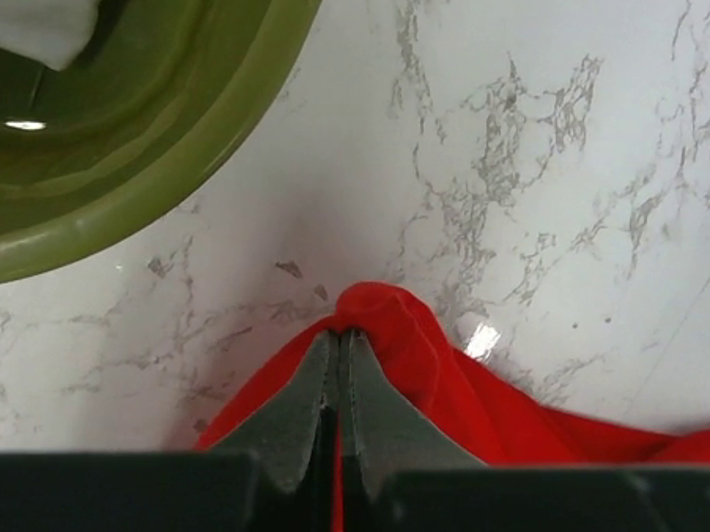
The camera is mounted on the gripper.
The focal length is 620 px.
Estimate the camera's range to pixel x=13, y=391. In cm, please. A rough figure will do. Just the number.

28

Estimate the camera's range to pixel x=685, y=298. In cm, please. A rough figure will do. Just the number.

38

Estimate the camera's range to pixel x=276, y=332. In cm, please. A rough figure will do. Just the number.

31

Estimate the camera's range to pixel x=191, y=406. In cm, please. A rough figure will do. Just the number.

30

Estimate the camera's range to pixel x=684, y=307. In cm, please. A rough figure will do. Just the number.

38

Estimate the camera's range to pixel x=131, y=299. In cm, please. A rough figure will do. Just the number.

28

